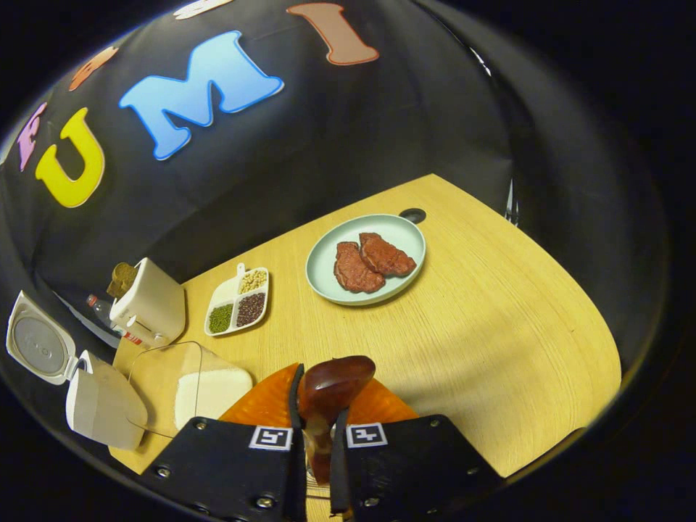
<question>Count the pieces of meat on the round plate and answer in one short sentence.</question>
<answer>There are two pieces of meat on the plate.</answer>
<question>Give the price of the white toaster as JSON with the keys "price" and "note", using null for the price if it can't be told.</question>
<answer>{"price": null, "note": "The toaster's price can't be told from the photo."}</answer>
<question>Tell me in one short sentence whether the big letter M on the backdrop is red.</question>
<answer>No, the letter M is blue.</answer>
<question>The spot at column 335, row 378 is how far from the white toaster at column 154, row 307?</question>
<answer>45.1cm.</answer>
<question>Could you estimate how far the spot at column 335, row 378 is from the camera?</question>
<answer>8.0cm.</answer>
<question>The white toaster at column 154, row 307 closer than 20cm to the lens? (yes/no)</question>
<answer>No.</answer>
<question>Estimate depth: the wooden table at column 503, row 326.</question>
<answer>21.6cm.</answer>
